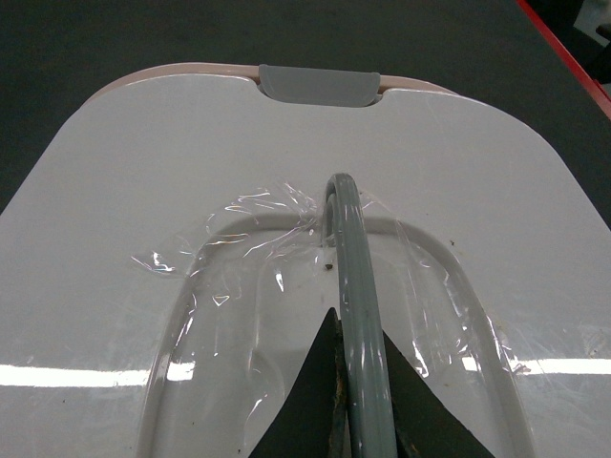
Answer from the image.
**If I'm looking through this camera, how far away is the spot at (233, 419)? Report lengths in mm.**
about 99 mm

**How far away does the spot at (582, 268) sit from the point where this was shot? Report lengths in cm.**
about 13.6 cm

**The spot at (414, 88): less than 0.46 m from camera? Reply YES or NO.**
YES

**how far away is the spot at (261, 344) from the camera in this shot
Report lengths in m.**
about 0.111 m

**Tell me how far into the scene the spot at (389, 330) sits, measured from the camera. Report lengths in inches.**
about 4.6 in

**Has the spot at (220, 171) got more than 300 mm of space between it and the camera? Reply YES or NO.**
NO

